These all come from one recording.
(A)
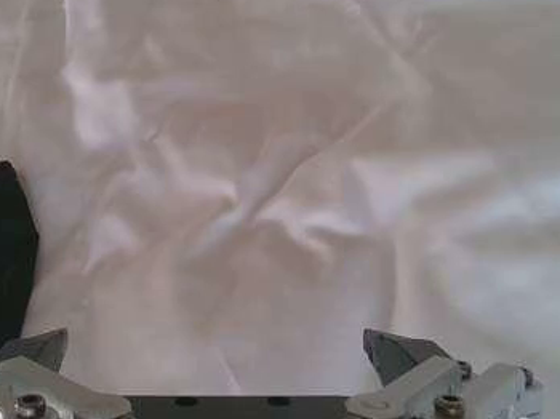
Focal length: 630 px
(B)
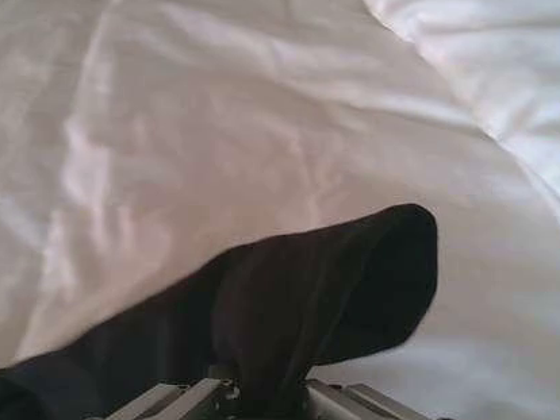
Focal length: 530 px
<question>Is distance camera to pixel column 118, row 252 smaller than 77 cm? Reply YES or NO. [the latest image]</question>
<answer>YES.</answer>
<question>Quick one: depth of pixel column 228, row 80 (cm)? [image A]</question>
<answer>44.5</answer>
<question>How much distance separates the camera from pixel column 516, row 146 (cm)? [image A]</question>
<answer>28.5</answer>
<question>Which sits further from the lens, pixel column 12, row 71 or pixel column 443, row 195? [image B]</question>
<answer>pixel column 12, row 71</answer>
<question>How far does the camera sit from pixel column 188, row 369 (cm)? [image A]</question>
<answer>29.7</answer>
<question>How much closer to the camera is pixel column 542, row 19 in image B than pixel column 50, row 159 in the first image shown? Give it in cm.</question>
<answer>13.0</answer>
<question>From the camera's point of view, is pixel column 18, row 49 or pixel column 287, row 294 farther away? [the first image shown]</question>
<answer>pixel column 18, row 49</answer>
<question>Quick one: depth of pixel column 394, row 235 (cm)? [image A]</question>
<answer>29.0</answer>
